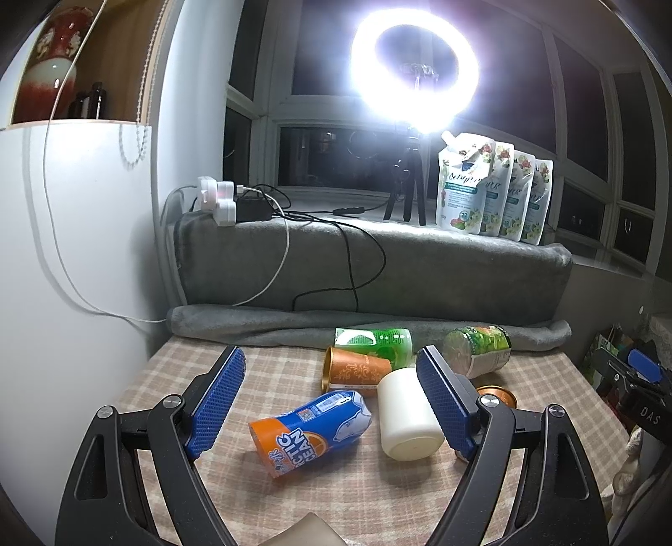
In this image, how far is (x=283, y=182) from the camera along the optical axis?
113.6 cm

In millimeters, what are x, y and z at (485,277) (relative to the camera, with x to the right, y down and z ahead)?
(281, -3, 413)

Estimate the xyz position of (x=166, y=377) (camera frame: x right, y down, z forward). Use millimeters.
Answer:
(-253, 151, 319)

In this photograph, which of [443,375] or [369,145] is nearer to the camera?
[443,375]

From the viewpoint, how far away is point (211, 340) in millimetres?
416

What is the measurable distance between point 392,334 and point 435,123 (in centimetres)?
40.0

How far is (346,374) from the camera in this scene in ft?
0.988

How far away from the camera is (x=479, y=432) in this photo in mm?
61

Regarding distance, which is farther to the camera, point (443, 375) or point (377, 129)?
point (377, 129)

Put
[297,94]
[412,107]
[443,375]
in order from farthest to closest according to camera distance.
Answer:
[297,94], [412,107], [443,375]

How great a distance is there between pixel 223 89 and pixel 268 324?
2.139 ft

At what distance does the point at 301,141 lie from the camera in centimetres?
105.9

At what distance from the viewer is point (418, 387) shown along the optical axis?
0.870 ft

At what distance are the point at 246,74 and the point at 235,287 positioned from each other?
95.5 centimetres

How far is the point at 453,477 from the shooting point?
0.204m

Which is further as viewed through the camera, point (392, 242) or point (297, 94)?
point (297, 94)

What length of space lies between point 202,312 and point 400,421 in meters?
0.363

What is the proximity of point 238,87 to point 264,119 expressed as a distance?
7.90 inches

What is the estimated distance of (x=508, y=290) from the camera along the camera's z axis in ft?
1.378

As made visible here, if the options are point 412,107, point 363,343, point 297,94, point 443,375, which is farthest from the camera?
point 297,94

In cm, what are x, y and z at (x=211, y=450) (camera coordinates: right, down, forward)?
(-13.7, 19.6, 22.5)

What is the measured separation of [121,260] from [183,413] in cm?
40.3

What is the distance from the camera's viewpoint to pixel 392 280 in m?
0.423
